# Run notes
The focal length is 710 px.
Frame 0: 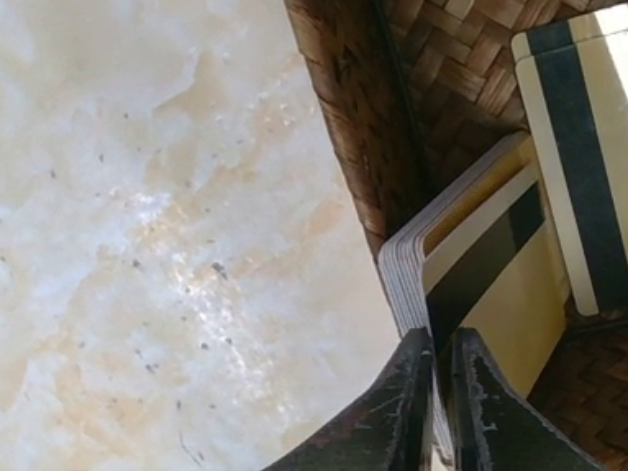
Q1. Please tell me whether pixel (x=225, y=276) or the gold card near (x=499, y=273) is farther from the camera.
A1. pixel (x=225, y=276)

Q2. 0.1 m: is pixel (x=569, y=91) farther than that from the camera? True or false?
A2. true

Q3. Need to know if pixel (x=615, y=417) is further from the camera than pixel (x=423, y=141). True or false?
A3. false

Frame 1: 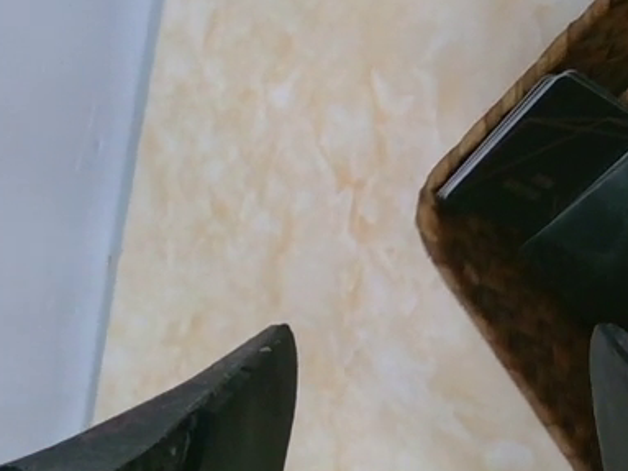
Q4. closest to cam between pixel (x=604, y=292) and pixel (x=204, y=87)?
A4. pixel (x=604, y=292)

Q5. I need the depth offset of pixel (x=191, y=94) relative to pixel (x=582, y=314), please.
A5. 0.19 m

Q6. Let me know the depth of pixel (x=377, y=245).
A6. 0.34 m

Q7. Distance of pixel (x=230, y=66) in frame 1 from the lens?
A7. 0.39 m

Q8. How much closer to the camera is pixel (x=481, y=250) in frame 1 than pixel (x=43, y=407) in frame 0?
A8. 0.07 m

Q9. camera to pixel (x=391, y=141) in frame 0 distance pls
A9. 0.19 m

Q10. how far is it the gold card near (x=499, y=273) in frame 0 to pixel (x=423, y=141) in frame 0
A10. 0.06 m

